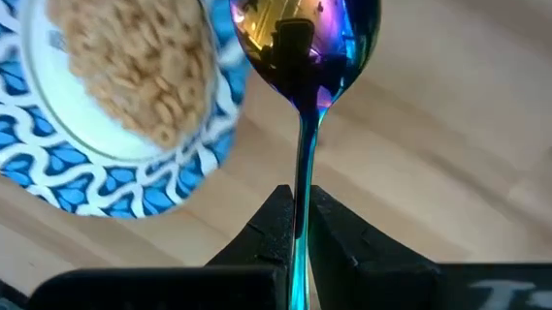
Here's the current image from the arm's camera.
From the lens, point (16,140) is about 0.193 m away.
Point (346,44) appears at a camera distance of 0.085 m.
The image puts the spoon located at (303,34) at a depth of 0.084 m.
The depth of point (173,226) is 0.244 m.
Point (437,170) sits 0.192 m from the camera.
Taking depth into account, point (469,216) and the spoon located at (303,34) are 0.176 m apart.
